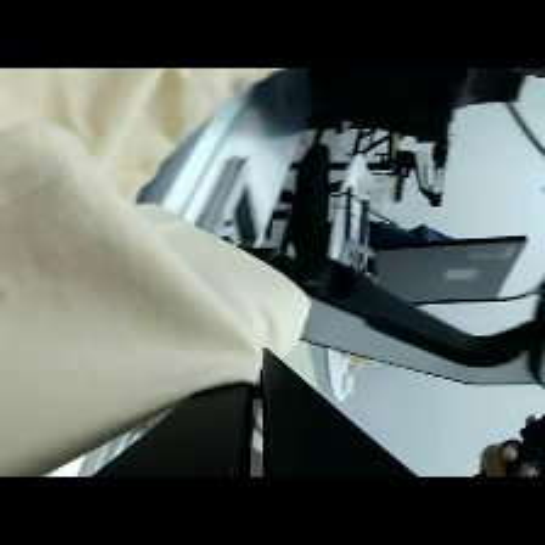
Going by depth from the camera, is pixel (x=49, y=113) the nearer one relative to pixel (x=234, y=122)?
Yep.
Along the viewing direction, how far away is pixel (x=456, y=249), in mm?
1440 mm.
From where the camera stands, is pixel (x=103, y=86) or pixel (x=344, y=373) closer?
Pixel (x=103, y=86).
